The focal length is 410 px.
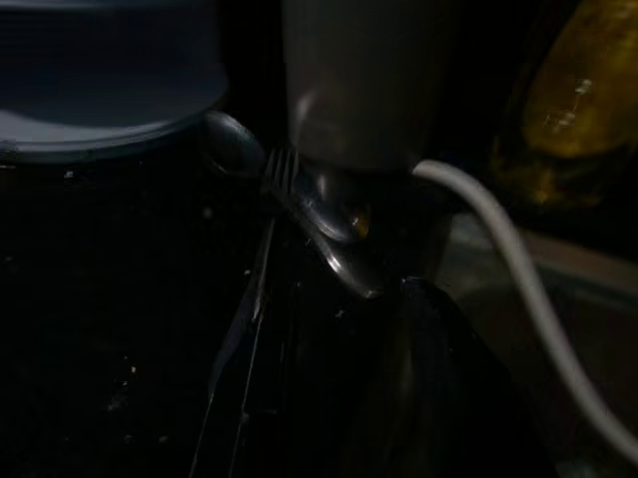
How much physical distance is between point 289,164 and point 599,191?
0.20 meters

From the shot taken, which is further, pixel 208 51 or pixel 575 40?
pixel 208 51

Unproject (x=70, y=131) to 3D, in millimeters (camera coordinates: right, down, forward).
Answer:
(-166, -72, 266)

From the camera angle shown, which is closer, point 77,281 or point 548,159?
point 77,281

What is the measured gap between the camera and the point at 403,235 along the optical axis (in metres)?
0.23

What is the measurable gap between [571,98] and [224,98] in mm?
254

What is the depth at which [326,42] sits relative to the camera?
0.24 m

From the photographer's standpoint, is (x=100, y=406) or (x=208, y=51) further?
(x=208, y=51)

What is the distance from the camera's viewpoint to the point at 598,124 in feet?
0.82

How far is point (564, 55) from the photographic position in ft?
0.80

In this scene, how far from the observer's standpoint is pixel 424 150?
0.28 m

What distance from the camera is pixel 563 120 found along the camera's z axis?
0.26 meters

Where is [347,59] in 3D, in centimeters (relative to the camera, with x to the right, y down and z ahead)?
(1.7, -10.8, 24.0)

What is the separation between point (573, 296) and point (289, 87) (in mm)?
232

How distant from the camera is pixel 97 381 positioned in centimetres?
14.8

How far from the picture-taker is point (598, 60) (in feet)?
0.78

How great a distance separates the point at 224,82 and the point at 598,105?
28.2 centimetres
